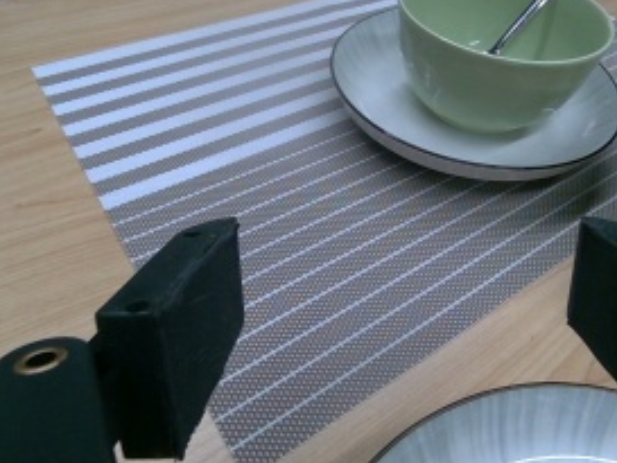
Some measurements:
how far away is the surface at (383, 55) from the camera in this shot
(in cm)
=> approx. 33.8 cm
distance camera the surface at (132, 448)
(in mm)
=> approx. 75 mm
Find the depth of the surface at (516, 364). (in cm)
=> approx. 20.4 cm
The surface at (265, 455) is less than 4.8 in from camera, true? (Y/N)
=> N
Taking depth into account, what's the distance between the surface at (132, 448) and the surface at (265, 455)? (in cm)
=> approx. 12.0 cm
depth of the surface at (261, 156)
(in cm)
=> approx. 28.7 cm
